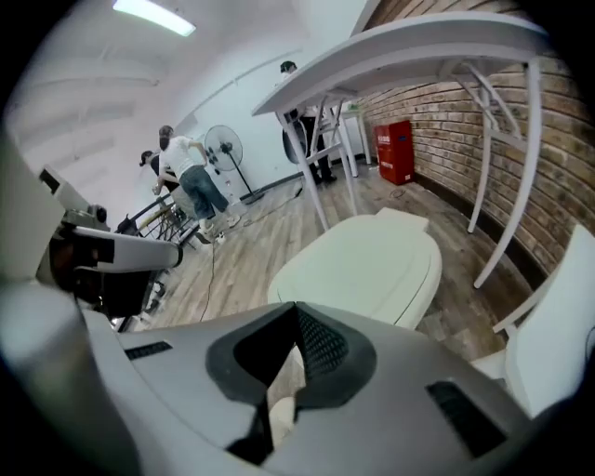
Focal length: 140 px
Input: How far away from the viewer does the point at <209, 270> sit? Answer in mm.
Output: Roughly 1178 millimetres.
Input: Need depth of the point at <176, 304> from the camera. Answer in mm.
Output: Roughly 939 millimetres.
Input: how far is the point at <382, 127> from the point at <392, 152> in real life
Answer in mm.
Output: Roughly 227 millimetres.
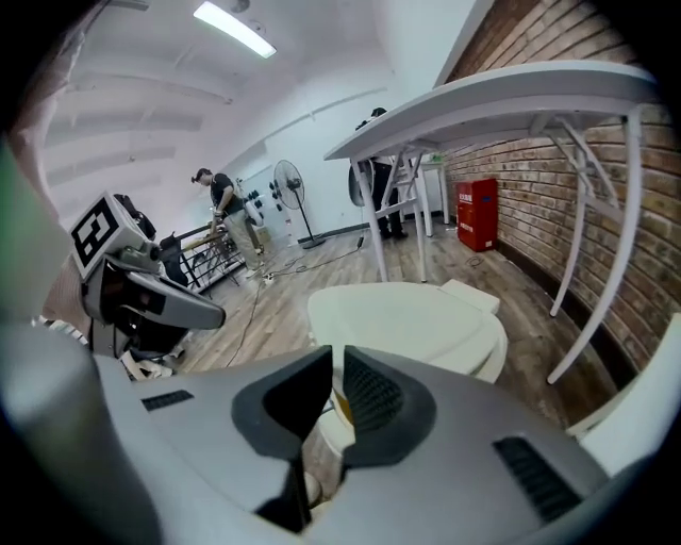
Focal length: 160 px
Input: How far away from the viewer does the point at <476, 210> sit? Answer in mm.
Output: Roughly 890 millimetres.
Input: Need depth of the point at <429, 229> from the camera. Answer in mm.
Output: Roughly 1525 millimetres.
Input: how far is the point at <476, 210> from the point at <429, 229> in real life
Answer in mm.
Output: Roughly 636 millimetres.
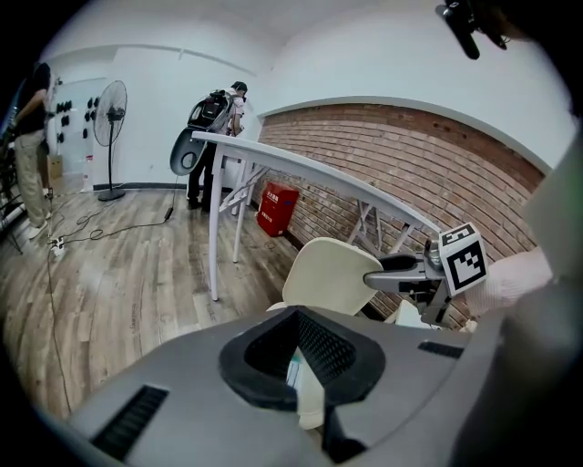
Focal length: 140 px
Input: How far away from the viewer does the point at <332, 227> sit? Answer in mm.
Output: Roughly 1092 millimetres.
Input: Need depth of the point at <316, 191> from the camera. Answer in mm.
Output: Roughly 1190 millimetres.
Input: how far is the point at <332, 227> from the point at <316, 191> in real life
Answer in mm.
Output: Roughly 366 millimetres.
